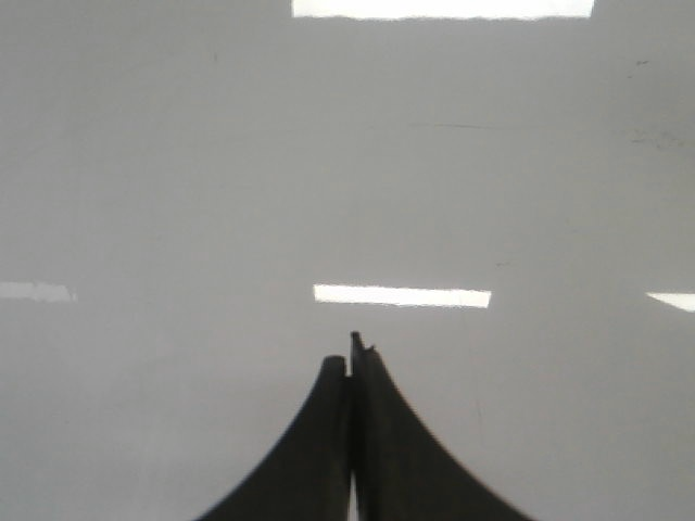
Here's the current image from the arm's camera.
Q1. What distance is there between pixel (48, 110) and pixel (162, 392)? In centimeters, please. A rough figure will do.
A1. 22 centimeters.

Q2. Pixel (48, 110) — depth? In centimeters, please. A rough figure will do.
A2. 39 centimeters.

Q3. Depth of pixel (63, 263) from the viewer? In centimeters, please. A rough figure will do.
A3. 37 centimeters.

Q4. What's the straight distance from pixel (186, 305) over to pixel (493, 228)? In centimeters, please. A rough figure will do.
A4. 21 centimeters.

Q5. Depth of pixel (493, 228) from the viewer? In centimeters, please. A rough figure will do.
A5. 36 centimeters.

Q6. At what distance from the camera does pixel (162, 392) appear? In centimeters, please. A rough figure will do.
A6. 35 centimeters.

